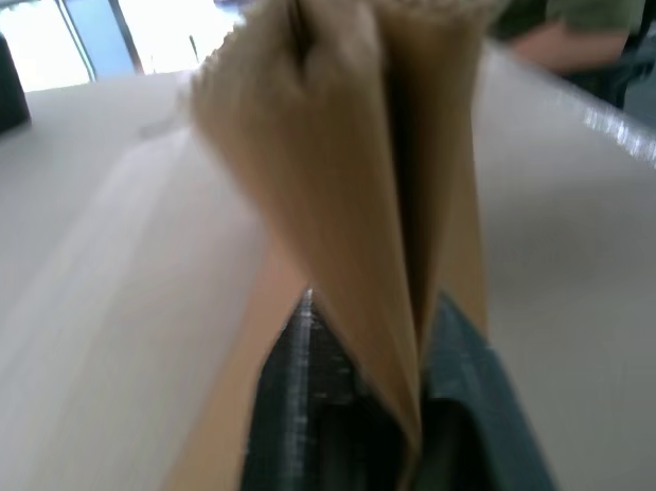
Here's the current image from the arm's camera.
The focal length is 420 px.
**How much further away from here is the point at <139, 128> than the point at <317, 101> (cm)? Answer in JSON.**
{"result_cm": 36.1}

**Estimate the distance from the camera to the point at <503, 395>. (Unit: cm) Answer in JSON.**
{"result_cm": 6.1}

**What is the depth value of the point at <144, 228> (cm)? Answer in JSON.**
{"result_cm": 27.1}

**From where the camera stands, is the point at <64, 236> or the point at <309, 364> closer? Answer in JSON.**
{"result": "point at <309, 364>"}

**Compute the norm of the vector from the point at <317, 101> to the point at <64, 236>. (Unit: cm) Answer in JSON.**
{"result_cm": 27.3}

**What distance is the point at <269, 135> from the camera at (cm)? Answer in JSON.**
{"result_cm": 7.1}

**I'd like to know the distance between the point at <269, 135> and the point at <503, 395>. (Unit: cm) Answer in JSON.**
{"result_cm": 5.5}

